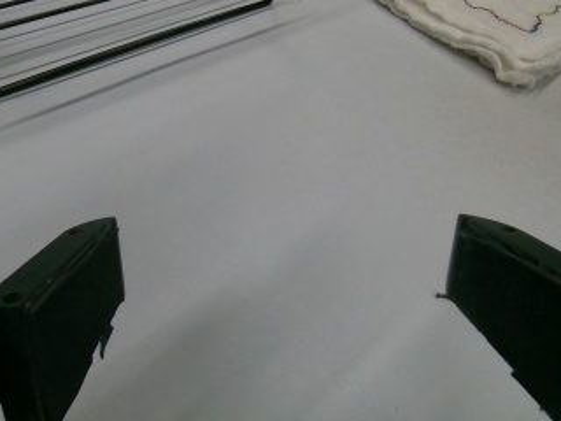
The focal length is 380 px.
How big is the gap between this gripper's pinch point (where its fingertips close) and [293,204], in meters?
0.059

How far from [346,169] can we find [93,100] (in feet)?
0.446

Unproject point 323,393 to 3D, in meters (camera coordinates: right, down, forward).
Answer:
(0.014, 0.061, 0.127)

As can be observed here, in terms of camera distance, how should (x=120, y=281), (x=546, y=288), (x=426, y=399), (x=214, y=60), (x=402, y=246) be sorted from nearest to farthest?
(x=546, y=288) → (x=120, y=281) → (x=426, y=399) → (x=402, y=246) → (x=214, y=60)

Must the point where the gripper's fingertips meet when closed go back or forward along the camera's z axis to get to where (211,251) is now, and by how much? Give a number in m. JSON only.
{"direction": "forward", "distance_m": 0.038}

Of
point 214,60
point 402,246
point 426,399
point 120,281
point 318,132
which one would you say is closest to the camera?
point 120,281

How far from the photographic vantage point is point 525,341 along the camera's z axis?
0.077 metres

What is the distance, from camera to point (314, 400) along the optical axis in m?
0.125

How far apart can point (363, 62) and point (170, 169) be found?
0.148m

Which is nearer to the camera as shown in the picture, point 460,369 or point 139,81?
point 460,369

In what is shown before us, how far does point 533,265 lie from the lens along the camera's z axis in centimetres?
7.5

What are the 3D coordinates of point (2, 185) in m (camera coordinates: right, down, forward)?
(-0.121, -0.011, 0.155)

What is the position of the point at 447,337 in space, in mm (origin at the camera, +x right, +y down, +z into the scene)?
(61, 47, 146)

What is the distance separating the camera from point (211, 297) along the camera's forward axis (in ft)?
0.461

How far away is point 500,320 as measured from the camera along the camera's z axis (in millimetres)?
82

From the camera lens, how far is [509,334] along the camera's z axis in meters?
0.081

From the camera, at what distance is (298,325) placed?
14.0 cm

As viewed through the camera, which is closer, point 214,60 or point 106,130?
point 106,130

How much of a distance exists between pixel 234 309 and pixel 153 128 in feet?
0.338

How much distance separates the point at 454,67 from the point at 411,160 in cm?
10.2

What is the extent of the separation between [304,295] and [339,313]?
1.4 cm

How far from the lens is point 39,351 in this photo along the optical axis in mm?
58

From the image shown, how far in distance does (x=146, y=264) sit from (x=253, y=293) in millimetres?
43

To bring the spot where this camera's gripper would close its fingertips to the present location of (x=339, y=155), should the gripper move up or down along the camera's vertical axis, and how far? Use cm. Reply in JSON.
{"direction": "up", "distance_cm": 3.5}

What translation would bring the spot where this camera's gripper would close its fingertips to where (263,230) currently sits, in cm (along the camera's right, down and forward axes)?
(-0.7, 0.1, 4.8)

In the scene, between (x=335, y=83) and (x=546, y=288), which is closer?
(x=546, y=288)

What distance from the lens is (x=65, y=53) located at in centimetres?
21.2
